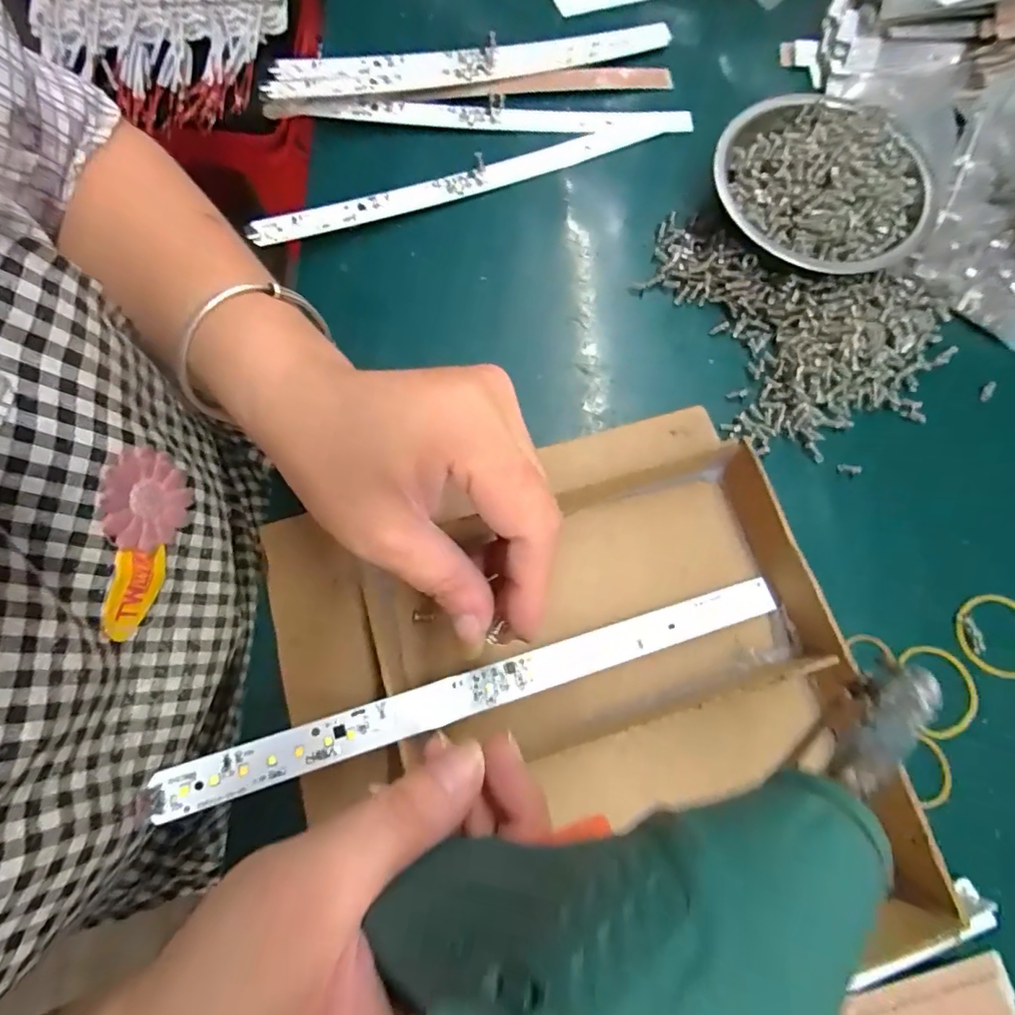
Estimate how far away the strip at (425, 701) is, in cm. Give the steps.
Endpoints: (147, 802), (772, 592)
Physical size ≈ 29.4 cm
Apparent size = sqrt((772 - 147)^2 + (802 - 592)^2) = 659 px
Focal length ≈ 520 px
Depth = focal length * physical size / apparent size = 520 * 29.4 / 659 = 23.2 cm
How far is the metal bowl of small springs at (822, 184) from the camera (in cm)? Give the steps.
Endpoints: (713, 184), (932, 184)
Physical size ≈ 13.3 cm
Apparent size = 932 - 713 = 219 px
Depth = focal length * physical size / apparent size = 520 * 13.3 / 219 = 31.6 cm
